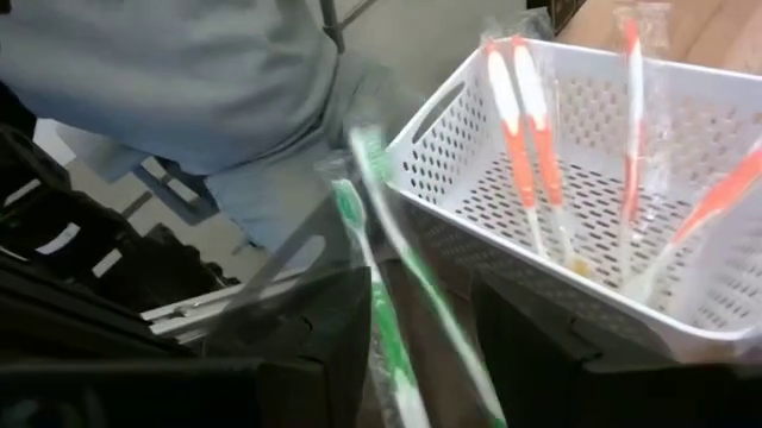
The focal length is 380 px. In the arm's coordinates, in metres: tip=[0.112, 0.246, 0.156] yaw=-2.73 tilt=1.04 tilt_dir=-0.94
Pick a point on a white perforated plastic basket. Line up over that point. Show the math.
White perforated plastic basket: at (448, 146)
Going straight down, the gripper lands at: (491, 396)
Gap right in the image ≈ 0.001 m
Gap up in the image ≈ 0.163 m
Image right, in the arm's axes = (cos(yaw), sin(yaw)) = (cos(-2.73), sin(-2.73)) = (-0.916, -0.400)
Image up, in the arm's axes = (-sin(yaw), cos(yaw)) = (0.400, -0.916)
Move = gap right × image right + gap up × image up = 0.001 × (-0.916, -0.400) + 0.163 × (0.400, -0.916) = (0.064, -0.150) m
New position = tip + move = (0.112, 0.246) + (0.064, -0.150) = (0.176, 0.096) m
Distance to move = √(0.064² + (-0.150)²) = 0.163 m
Lined up already (within 0.02 m)? 0.163 ≥ 0.02, so no
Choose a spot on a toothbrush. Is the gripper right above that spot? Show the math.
Toothbrush: at (408, 400)
Going straight down, the gripper lands at: (491, 396)
Gap right in the image ≈ -0.041 m
Gap up in the image ≈ -0.005 m
Image right, in the arm's axes = (cos(yaw), sin(yaw)) = (cos(-2.73), sin(-2.73)) = (-0.916, -0.400)
Image up, in the arm's axes = (-sin(yaw), cos(yaw)) = (0.400, -0.916)
Move = gap right × image right + gap up × image up = -0.041 × (-0.916, -0.400) + (-0.005) × (0.400, -0.916) = (0.036, 0.021) m
New position = tip + move = (0.112, 0.246) + (0.036, 0.021) = (0.148, 0.267) m
Distance to move = √(0.036² + 0.021²) = 0.042 m
Lined up (within 0.02 m)? 0.042 ≥ 0.02, so no
